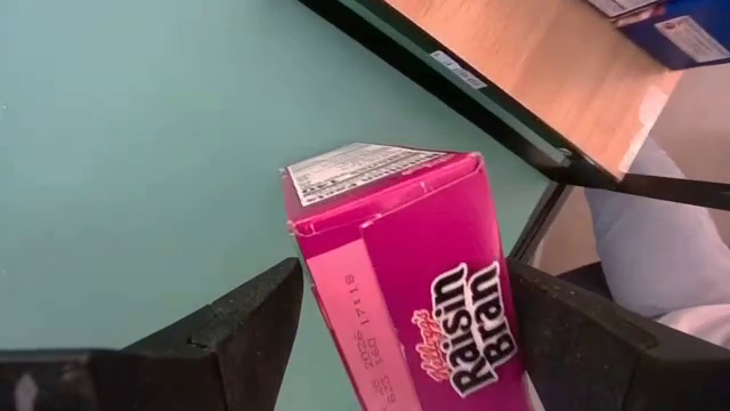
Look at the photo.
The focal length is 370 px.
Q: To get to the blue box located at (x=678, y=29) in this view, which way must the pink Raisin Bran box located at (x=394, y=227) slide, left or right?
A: right
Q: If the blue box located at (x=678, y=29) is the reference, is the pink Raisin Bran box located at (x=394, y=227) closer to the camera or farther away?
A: closer
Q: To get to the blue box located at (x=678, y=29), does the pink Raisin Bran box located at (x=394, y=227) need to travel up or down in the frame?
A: up
